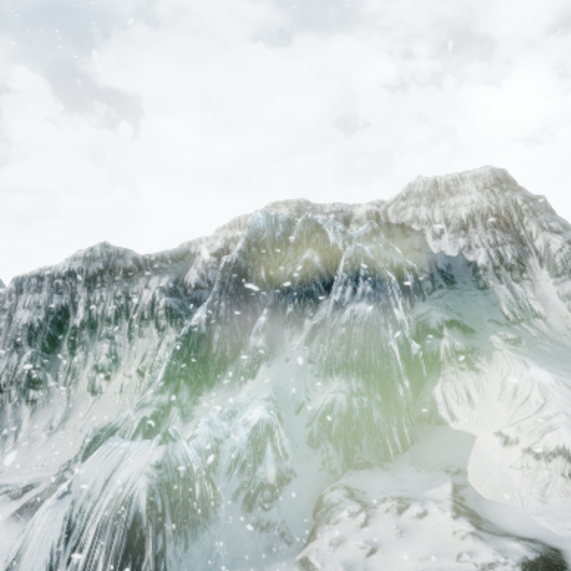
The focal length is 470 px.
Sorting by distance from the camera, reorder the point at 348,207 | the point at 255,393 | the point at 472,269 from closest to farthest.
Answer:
the point at 255,393, the point at 472,269, the point at 348,207

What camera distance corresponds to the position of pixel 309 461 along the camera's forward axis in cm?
746

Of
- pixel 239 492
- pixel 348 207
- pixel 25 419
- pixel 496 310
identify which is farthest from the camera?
pixel 348 207

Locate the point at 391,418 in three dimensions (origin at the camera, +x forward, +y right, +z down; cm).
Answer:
(828, 192, 238)

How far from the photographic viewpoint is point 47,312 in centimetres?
1448

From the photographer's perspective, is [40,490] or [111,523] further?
[40,490]

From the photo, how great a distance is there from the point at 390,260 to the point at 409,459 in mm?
5595

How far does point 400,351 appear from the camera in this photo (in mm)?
9586

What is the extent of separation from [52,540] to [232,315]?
18.8 ft

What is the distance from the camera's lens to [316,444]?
25.4ft

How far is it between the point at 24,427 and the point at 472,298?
1152 cm

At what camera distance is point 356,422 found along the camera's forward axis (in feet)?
26.5

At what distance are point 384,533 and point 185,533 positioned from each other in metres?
2.43

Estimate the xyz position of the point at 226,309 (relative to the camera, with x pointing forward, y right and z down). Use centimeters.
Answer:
(1131, -134, 56)

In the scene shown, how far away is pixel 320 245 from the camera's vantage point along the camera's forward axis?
12476 millimetres

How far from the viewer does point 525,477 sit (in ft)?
20.7

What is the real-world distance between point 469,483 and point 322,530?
88.5 inches

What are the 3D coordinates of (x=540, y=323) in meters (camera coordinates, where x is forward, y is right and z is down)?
(10.30, 5.89, 0.89)

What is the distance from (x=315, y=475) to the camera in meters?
7.19

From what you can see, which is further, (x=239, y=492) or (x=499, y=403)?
(x=499, y=403)

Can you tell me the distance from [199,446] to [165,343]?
641 centimetres

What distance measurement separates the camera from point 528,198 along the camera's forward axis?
12.8 metres
